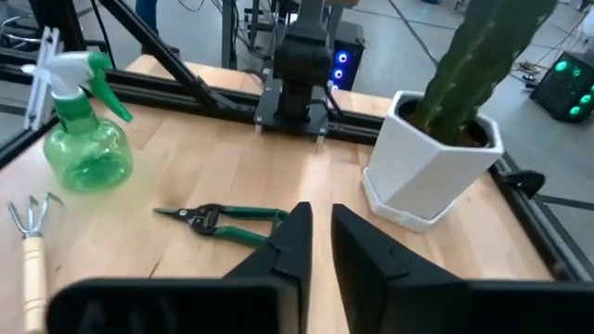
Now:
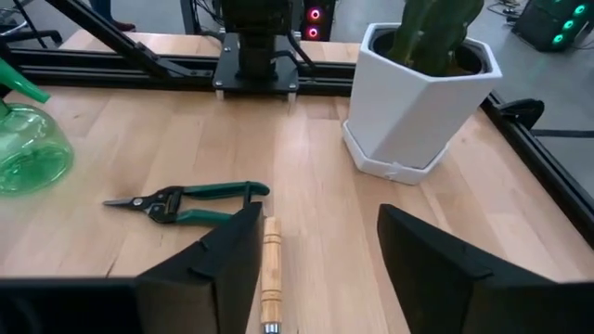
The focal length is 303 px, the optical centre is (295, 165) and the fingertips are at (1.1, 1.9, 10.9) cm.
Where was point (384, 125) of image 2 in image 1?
[400, 178]
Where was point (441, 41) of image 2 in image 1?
[455, 116]
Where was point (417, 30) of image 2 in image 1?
[436, 104]
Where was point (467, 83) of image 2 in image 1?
[473, 155]
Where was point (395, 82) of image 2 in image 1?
[413, 145]
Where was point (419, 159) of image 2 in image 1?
[426, 211]
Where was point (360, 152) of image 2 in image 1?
[376, 197]
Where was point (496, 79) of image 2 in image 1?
[498, 154]
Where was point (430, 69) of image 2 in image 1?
[444, 137]
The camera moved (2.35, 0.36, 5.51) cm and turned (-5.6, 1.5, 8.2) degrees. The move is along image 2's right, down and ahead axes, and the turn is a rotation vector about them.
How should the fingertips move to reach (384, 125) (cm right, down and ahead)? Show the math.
Same point in image 1: (400, 178)
Lens distortion: small
With the camera's turn undone = (400, 178) rotated by (5.6, -1.5, -8.2) degrees = (390, 134)
Parallax in y = 134 - 125 = 9 px, too small to triangulate
Depth by eye ~ 30.9 cm
Right of the camera = (x - centre x) * depth / focal length = (384 - 295) * 30.9 / 303 = 9.1 cm
Down from the camera = (y - centre y) * depth / focal length = (125 - 165) * 30.9 / 303 = -4.1 cm
Offset = (right, down, depth) - fingertips = (9.1, -4.1, 30.9) - (1.1, 1.9, 10.9) = (8.0, -6.0, 20.0) cm
Would closing now pinch that exact spot? no
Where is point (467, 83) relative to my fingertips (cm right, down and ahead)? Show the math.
Same point in image 1: (473, 155)
Lens distortion: small
With the camera's turn undone = (473, 155) rotated by (5.6, -1.5, -8.2) degrees = (459, 101)
Parallax in y = 101 - 83 = 18 px
Pixels from centre = 101 - 165 = -64 px
Depth = (focal length * move down - pixels from centre * move ahead) / parallax = (303 * 0.36 - (-64) * 5.51) / 18 = (109.08 - (-352.64)) / 18 = 461.72 / 18 = 25.7 cm
Right of the camera = (x - centre x) * depth / focal length = (467 - 295) * 25.7 / 303 = 14.6 cm
Down from the camera = (y - centre y) * depth / focal length = (83 - 165) * 25.7 / 303 = -7.0 cm
Offset = (right, down, depth) - fingertips = (14.6, -7.0, 25.7) - (1.1, 1.9, 10.9) = (13.5, -8.9, 14.8) cm
Would closing now pinch that exact spot? no
